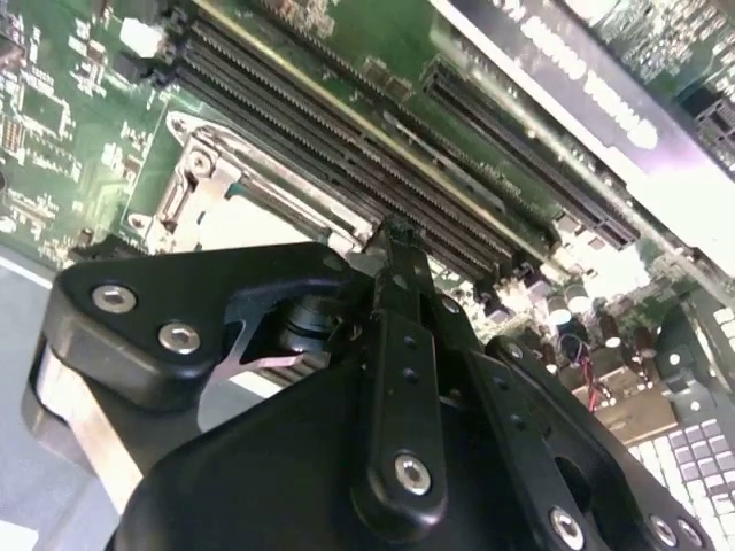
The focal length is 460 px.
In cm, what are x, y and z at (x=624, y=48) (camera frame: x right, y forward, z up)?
(7.1, 12.4, 6.2)

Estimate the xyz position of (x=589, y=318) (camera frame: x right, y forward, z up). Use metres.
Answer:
(0.094, 0.190, -0.019)

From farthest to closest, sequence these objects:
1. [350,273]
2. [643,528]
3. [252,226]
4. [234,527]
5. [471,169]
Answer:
[252,226]
[471,169]
[350,273]
[643,528]
[234,527]

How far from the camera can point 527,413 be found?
0.280 feet

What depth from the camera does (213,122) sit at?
0.158 metres

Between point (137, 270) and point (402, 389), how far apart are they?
50mm

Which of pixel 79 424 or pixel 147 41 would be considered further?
pixel 147 41

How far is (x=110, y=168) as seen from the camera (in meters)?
0.178

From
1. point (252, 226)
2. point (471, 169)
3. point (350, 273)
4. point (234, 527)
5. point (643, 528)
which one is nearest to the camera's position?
point (234, 527)

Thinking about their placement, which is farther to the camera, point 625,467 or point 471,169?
point 471,169

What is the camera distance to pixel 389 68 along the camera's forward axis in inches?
5.41

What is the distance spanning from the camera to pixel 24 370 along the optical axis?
19.6 cm

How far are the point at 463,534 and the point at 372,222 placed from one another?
0.409ft

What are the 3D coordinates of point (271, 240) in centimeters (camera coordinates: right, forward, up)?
(-3.7, 18.0, 1.3)

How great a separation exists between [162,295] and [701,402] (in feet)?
0.624

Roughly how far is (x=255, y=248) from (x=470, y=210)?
0.088 metres

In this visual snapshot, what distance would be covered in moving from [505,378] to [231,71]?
0.121 m

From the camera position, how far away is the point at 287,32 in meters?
0.134

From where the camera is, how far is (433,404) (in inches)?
3.04

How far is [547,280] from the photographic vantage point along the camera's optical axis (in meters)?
0.160

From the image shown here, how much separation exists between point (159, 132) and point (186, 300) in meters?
0.112

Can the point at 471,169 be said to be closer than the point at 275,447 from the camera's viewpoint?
No

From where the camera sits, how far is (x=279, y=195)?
17.0cm
